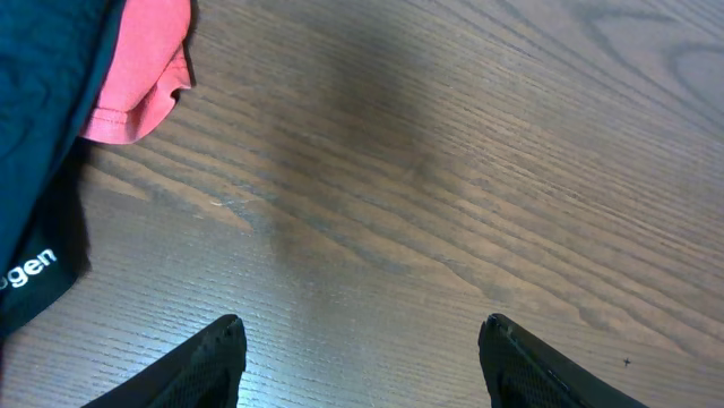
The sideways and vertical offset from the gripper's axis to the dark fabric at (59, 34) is 143 millimetres to the left and 69 millimetres up.
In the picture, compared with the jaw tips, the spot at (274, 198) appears higher.
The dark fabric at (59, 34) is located 198 millimetres from the end effector's fingertips.
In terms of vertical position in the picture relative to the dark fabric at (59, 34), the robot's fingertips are further down.
